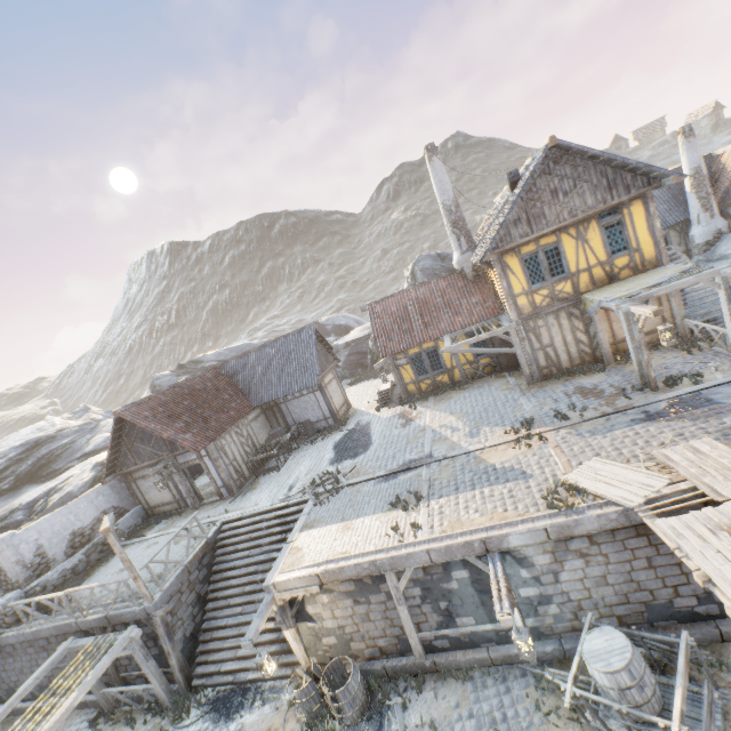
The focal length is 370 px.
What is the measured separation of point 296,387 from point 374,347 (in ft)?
36.4

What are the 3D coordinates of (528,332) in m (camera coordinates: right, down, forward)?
(6.95, -1.39, 15.60)

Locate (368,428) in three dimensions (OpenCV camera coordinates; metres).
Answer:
(0.15, 3.32, 19.16)

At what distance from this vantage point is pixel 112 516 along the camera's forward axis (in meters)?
12.3

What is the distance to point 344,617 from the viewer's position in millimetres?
10328

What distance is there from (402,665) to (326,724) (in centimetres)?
231

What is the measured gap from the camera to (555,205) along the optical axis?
13.9 m

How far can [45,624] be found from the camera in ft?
44.0

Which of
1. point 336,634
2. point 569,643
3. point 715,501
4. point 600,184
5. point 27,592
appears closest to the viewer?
point 715,501

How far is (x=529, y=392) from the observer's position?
611 inches

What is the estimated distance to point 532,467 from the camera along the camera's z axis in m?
10.7

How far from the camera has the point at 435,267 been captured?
89.9 feet

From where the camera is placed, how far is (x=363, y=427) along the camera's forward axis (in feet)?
64.3

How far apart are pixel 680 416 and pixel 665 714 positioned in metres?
6.95

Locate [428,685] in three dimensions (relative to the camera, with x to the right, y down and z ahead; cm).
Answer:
(163, 825, 941)

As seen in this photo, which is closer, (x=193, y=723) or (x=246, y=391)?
(x=193, y=723)

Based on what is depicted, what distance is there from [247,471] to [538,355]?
49.9 ft

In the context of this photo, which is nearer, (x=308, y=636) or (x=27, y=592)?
(x=308, y=636)

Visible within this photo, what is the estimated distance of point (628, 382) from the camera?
514 inches

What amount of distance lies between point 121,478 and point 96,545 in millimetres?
3180

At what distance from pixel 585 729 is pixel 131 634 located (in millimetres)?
12336

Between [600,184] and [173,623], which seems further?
[600,184]

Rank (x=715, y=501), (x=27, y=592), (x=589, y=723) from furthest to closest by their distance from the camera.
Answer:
1. (x=27, y=592)
2. (x=715, y=501)
3. (x=589, y=723)
